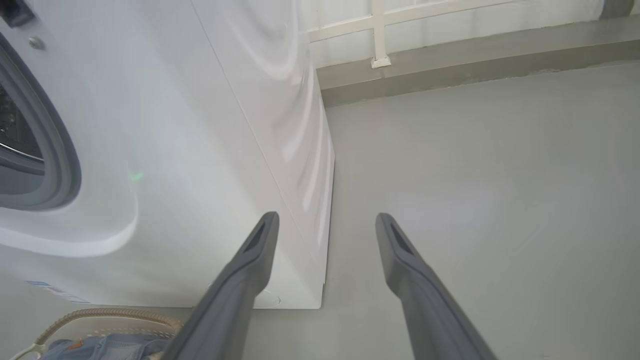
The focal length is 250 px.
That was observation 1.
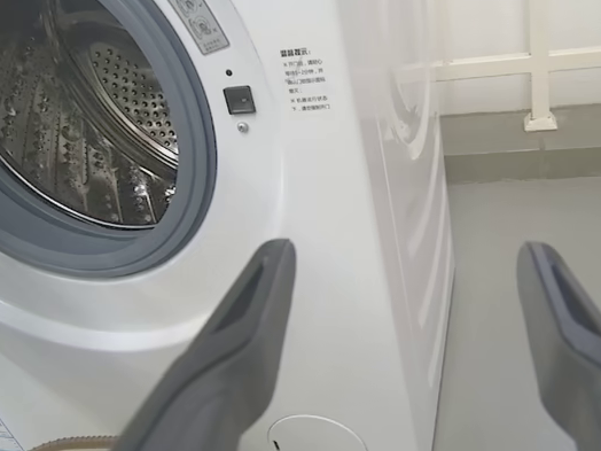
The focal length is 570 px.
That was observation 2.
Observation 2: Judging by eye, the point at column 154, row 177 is 91.8 cm from the camera.
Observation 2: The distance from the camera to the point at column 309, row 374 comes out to 56.4 cm.
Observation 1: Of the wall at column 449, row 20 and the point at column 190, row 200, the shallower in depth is the point at column 190, row 200.
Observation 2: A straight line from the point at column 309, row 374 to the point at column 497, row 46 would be 102.7 cm long.
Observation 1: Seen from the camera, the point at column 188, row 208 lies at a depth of 24.9 cm.
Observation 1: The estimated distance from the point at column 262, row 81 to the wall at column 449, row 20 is 109.4 cm.
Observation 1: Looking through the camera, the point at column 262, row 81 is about 26.6 cm away.
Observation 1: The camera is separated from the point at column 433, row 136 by 71.3 cm.
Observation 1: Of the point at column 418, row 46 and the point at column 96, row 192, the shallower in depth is the point at column 96, row 192.
